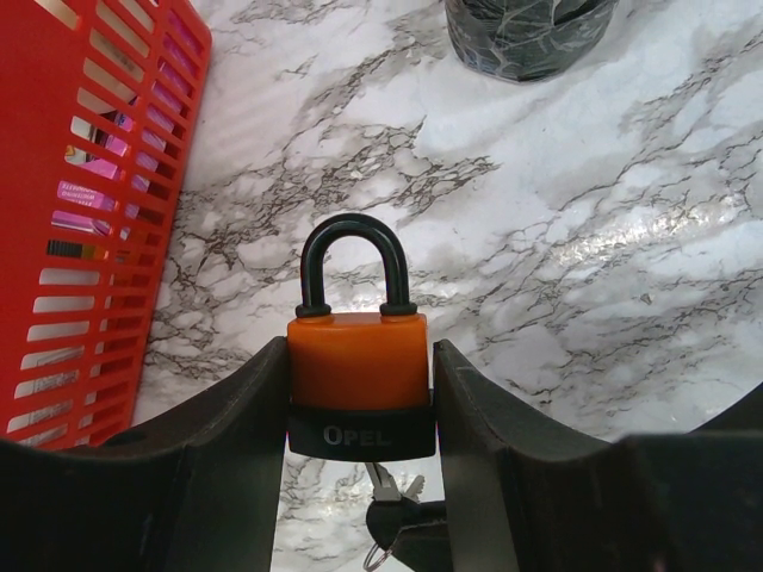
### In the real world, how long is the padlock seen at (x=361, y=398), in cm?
Approximately 7.1 cm.

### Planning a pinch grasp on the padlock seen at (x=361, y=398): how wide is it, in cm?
Approximately 4.1 cm.

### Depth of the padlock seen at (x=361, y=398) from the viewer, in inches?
Approximately 5.3 in.

